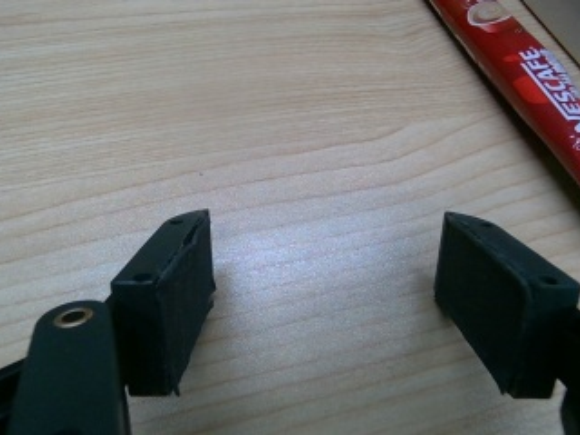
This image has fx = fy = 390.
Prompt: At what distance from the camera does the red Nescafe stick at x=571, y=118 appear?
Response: 120mm

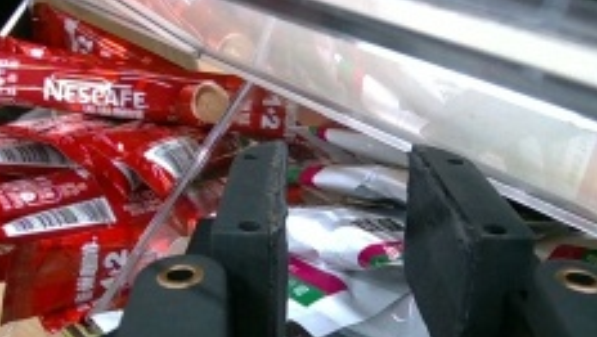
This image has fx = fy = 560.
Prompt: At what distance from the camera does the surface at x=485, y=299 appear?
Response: 75mm

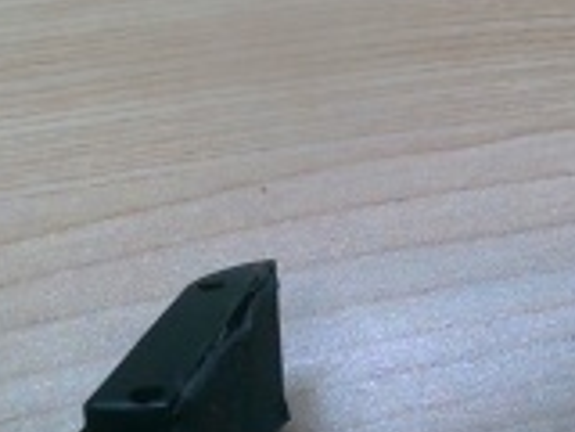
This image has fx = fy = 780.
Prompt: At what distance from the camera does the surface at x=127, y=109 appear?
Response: 144mm

